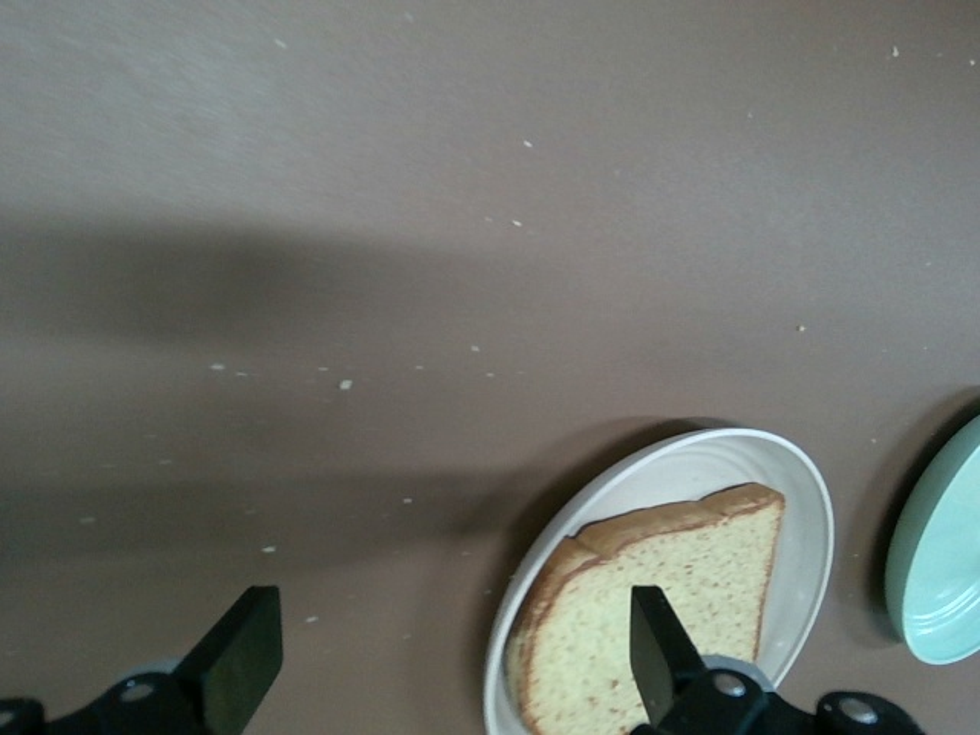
(1) Would a person facing the camera need to reach to their left to get the blue plate seen at 934,555?
Solution: yes
(2) With the camera turning rightward, would whatever is at the centre of the current view leave the shot earlier or later than the blue plate seen at 934,555?
Solution: earlier
